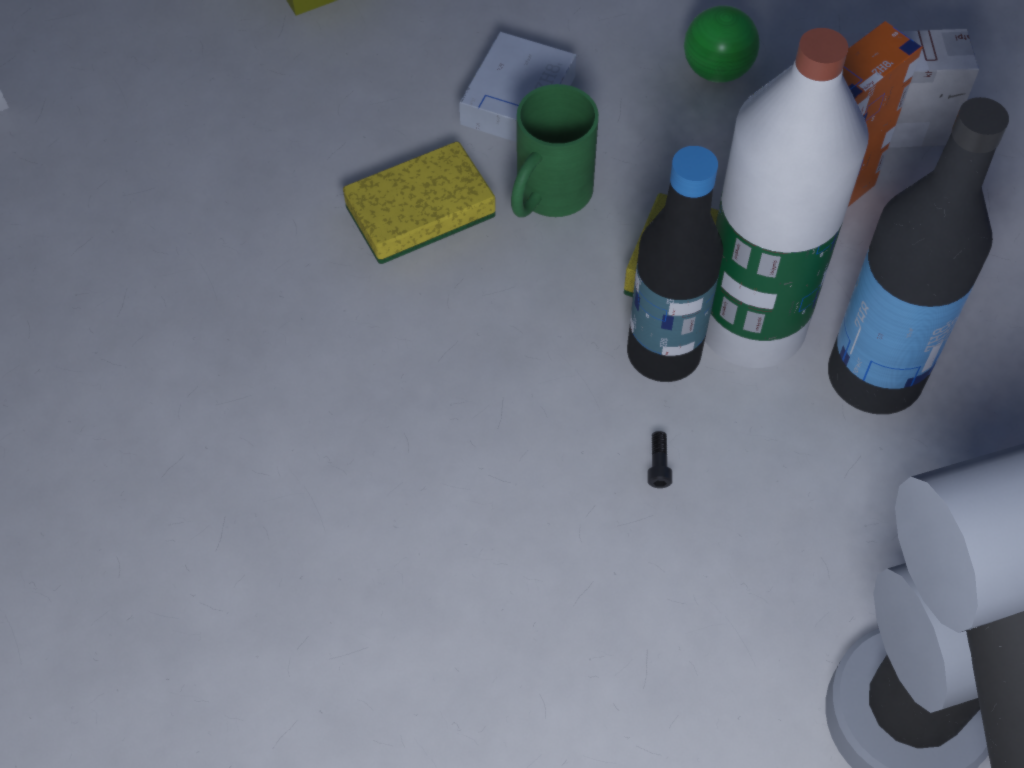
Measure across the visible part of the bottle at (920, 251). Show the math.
Physical size ≈ 7.5 cm
Endpoints: (875, 230), (976, 278)
Apparent size = √((976 - 875)² + (278 - 230)²) = 112 px
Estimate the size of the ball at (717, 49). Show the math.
Physical size ≈ 6.5 cm
Endpoints: (704, 78), (738, 9)
Apparent size = √((738 - 704)² + (78 - 9)²) = 77 px
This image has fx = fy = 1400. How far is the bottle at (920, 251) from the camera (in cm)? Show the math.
Distance from the camera = focal length × physical size / apparent size = 1400 × 7.5 / 112 = 93.8 cm
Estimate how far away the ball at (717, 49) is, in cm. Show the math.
Distance from the camera = focal length × physical size / apparent size = 1400 × 6.5 / 77 = 118.2 cm
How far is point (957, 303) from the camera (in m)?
0.966
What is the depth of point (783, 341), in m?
1.082
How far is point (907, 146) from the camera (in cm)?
122.3
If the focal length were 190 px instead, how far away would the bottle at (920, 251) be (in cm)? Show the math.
Distance from the camera = focal length × physical size / apparent size = 190 × 7.5 / 112 = 12.7 cm
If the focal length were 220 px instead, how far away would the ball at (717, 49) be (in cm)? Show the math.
Distance from the camera = focal length × physical size / apparent size = 220 × 6.5 / 77 = 18.6 cm
